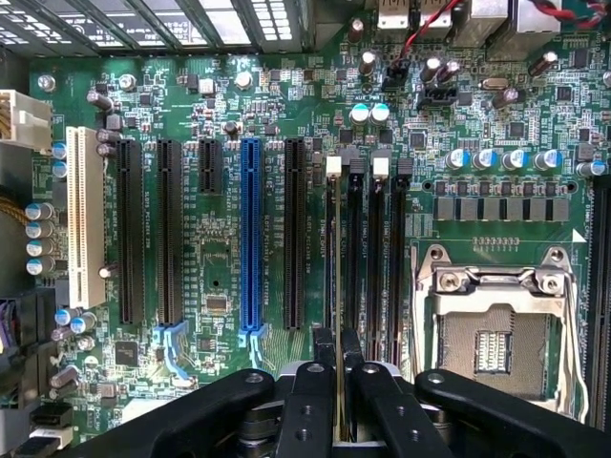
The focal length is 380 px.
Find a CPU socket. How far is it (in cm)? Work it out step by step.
Location: (492, 333)
Edge pixels: (413, 330), (577, 334)
Apparent size = √((577 − 413)² + (334 − 330)²) = 164 px
Physical size ≈ 7.5 cm
Distance = focal length × physical size / apparent size = 380 × 7.5 / 164 = 17.4 cm
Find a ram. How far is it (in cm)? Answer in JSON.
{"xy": [336, 257], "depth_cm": 17.8}
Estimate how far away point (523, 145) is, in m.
0.175
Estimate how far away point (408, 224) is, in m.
0.180
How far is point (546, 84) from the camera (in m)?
0.173
